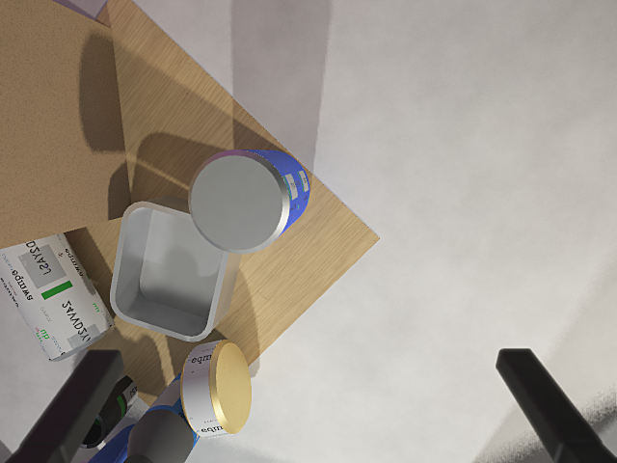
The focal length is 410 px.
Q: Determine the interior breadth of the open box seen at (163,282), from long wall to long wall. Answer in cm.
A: 9.2 cm
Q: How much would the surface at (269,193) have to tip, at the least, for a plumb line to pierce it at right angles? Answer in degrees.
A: 0 deg
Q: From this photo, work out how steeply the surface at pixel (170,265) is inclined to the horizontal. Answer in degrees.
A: 0 deg
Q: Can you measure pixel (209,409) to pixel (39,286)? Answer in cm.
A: 19.4 cm
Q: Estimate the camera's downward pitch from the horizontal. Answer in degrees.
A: 76 deg
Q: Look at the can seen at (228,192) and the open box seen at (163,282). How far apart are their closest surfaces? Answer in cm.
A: 0.8 cm
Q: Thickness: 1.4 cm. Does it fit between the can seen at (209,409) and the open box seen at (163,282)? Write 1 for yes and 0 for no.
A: 0
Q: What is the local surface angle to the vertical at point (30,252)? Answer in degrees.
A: 46 deg
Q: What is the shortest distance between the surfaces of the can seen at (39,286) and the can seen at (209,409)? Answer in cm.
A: 9.0 cm
